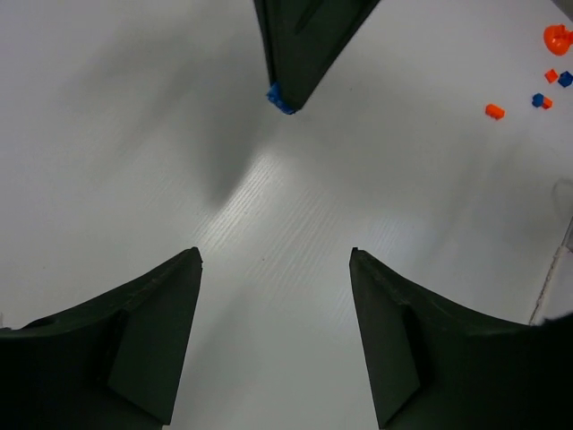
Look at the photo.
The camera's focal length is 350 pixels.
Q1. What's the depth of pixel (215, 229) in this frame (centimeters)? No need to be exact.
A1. The camera is 33 cm from pixel (215, 229).

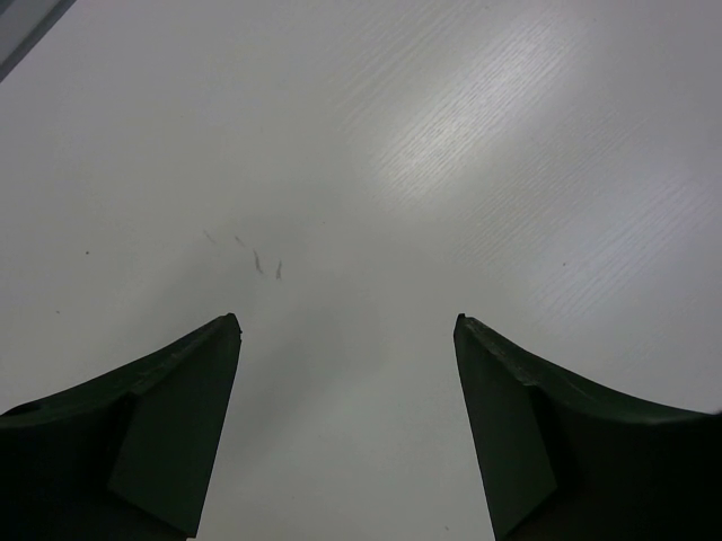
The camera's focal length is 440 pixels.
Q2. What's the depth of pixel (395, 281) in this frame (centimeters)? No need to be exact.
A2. The camera is 34 cm from pixel (395, 281).

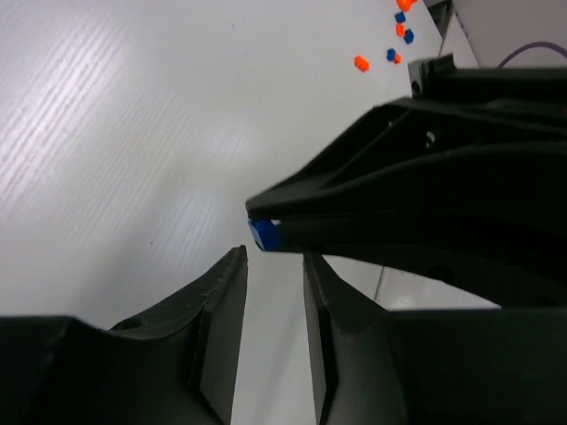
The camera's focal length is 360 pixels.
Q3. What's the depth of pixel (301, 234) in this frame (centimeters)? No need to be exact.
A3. The camera is 15 cm from pixel (301, 234).

